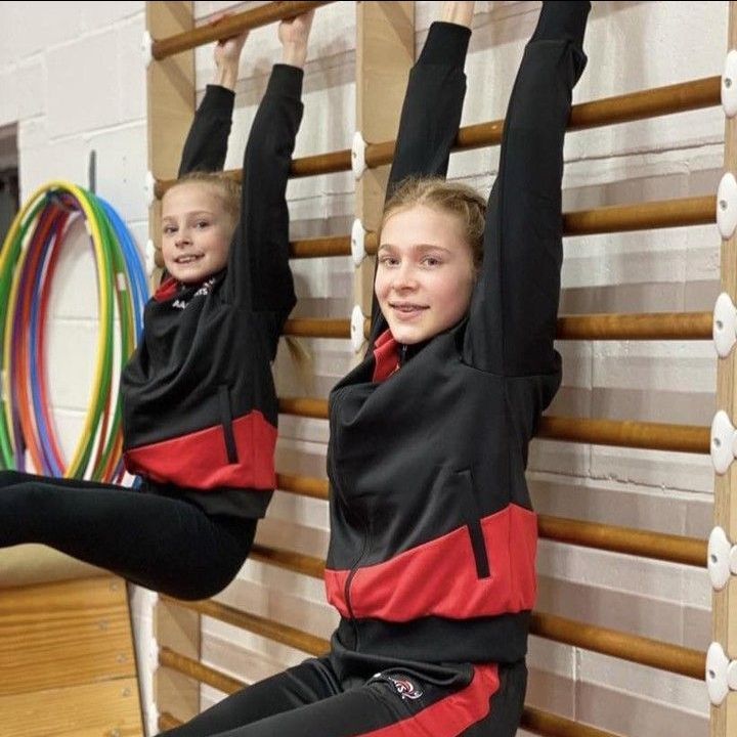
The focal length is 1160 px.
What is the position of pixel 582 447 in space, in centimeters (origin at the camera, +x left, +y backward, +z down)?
(-35, -188, 13)

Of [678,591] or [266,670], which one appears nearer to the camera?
[678,591]

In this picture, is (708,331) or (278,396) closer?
(708,331)

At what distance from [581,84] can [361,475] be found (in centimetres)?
73

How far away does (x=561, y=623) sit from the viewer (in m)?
1.78

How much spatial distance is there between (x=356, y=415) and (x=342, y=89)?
858 millimetres

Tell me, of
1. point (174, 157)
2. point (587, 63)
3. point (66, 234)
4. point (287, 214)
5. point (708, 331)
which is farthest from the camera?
point (66, 234)

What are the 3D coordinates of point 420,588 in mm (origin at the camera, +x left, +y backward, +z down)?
(-75, -1674, 317)

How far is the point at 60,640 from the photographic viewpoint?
8.79ft

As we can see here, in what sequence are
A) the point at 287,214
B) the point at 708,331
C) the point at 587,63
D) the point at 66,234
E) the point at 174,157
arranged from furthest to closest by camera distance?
the point at 66,234 > the point at 174,157 > the point at 287,214 > the point at 587,63 > the point at 708,331

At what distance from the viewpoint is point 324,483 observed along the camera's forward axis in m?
2.25

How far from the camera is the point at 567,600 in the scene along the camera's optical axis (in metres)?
1.91

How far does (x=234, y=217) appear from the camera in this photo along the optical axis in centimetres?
240

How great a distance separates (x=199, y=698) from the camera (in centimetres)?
275

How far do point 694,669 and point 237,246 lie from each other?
3.84ft

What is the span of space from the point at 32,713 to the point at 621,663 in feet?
4.55

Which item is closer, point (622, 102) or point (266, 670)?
point (622, 102)

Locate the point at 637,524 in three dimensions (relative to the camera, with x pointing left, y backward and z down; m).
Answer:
(-0.42, -1.80, 0.24)

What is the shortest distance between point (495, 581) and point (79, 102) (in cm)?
208

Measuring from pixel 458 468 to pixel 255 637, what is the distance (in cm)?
111

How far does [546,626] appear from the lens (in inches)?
71.1

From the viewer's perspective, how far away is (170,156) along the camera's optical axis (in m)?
2.71

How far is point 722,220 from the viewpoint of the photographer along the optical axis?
4.97 feet
